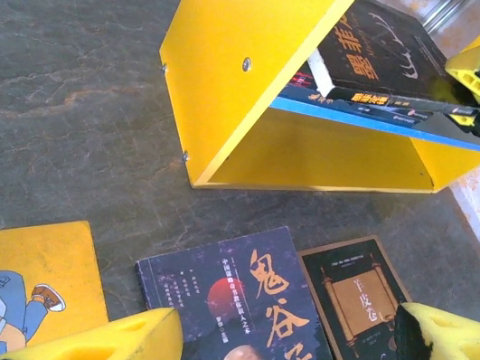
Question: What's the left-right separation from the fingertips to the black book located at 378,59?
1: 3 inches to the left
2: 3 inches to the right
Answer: 2: 3 inches to the right

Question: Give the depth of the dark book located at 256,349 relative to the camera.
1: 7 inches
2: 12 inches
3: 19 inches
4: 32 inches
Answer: 2: 12 inches

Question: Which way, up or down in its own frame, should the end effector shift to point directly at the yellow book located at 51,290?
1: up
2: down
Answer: 2: down

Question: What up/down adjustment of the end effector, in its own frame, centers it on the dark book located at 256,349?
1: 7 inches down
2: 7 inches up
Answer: 1: 7 inches down

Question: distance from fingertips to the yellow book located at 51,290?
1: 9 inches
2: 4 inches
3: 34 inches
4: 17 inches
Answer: 1: 9 inches

